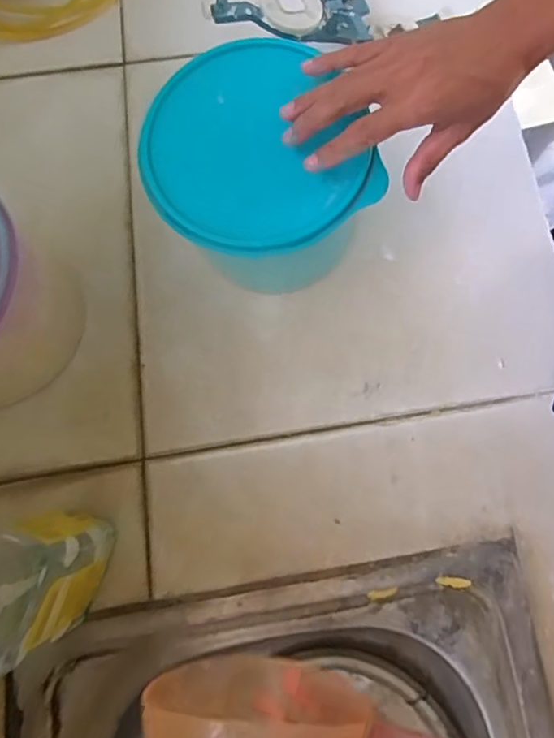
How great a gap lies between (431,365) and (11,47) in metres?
0.53

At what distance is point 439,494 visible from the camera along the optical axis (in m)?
0.51

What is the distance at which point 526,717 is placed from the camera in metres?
0.49

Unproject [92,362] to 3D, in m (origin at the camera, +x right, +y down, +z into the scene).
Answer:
(-0.158, -0.013, 0.543)

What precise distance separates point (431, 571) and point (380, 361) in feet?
0.56

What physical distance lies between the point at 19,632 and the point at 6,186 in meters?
0.39

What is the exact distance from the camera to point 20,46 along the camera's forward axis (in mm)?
583

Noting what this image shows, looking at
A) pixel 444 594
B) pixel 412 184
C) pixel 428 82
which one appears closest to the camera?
pixel 428 82

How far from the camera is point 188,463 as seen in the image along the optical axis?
0.53 metres

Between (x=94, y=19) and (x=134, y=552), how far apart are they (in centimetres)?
52.3

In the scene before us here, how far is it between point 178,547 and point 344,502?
13.7 centimetres

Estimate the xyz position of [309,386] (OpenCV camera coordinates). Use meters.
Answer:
(0.032, 0.010, 0.526)

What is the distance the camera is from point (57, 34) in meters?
0.58

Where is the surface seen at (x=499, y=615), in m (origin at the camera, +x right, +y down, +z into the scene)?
(0.179, 0.187, 0.490)

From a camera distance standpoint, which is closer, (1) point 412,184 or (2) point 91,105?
(1) point 412,184

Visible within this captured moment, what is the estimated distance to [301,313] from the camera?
0.53 m

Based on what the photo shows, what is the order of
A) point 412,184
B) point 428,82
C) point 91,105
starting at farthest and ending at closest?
point 91,105, point 412,184, point 428,82

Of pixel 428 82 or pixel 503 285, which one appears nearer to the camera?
pixel 428 82

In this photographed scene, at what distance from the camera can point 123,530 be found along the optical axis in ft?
1.72

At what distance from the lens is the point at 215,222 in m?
0.40

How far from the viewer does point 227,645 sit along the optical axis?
1.699 ft

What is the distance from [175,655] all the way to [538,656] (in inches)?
11.11

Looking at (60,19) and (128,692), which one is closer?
(128,692)
